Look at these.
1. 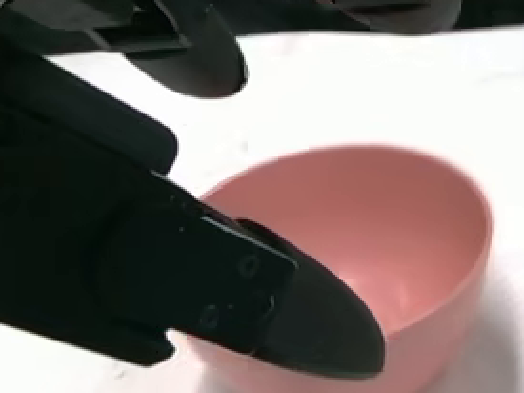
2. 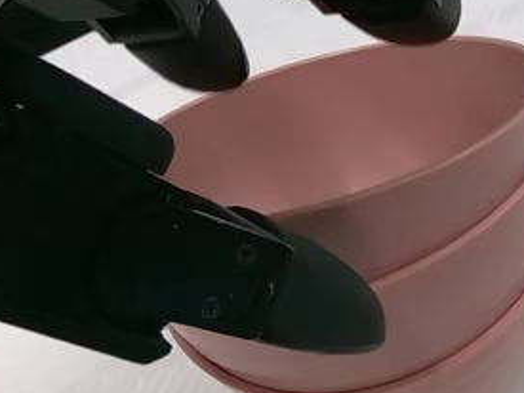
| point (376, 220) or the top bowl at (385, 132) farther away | top bowl at (385, 132) |
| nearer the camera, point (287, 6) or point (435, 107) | point (435, 107) |
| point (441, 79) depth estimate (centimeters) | 25.0 |
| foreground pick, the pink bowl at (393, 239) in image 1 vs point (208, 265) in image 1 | point (208, 265) in image 1 |
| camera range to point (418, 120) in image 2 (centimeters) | 26.2 |
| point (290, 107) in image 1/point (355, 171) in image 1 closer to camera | point (355, 171) in image 1 |
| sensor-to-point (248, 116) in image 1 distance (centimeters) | 49.2 |
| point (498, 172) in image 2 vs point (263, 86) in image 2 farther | point (263, 86) in image 2 |
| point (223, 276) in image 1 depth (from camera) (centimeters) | 10.6 |
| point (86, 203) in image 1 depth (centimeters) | 9.4 |
